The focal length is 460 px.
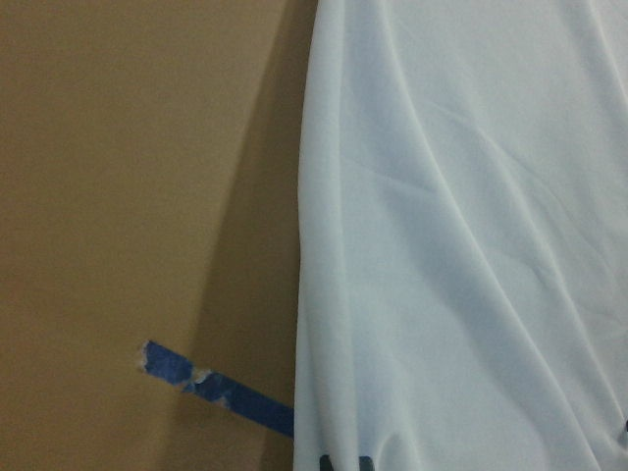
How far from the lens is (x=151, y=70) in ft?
0.545

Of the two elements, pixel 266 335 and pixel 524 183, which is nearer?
pixel 266 335

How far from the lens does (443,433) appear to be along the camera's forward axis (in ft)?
0.714

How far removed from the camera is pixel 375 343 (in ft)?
0.667

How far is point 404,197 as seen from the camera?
21.6 cm

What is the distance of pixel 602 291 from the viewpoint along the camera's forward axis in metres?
0.294

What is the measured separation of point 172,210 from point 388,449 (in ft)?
0.444

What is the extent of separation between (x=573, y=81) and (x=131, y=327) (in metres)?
0.304

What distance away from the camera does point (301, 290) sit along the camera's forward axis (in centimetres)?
17.2

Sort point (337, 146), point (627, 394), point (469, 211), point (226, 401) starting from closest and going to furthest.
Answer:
point (226, 401) → point (337, 146) → point (469, 211) → point (627, 394)

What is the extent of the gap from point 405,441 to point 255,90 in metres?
0.165

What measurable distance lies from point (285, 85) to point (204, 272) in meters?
0.085

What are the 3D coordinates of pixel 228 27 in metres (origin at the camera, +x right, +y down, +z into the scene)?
(-0.035, -0.084, 0.182)

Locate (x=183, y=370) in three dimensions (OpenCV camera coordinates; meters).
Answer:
(-0.046, 0.047, 0.162)

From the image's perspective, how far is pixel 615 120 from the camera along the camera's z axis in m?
0.318

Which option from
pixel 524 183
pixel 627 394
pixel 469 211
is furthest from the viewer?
pixel 627 394

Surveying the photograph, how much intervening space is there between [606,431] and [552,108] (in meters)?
0.204

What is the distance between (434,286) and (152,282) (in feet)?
0.428

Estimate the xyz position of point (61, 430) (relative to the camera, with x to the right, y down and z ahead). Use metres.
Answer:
(-0.079, 0.060, 0.142)

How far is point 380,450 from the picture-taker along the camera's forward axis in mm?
196

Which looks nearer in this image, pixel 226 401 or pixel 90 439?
pixel 90 439

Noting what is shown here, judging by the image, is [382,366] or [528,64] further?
[528,64]

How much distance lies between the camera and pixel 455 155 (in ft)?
0.788
